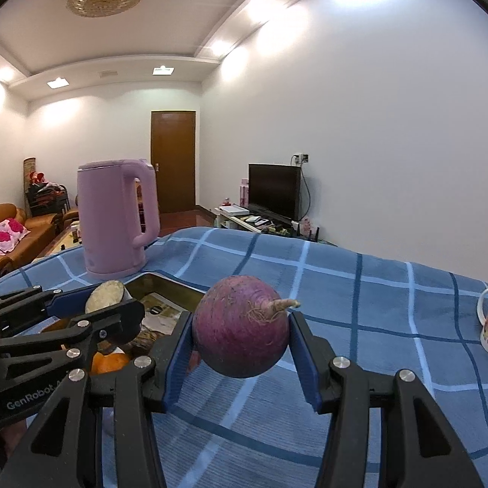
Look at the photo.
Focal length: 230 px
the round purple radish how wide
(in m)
Looks like 0.045 m.
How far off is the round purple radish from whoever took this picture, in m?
About 0.092 m.
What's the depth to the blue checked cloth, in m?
Its depth is about 0.268 m.
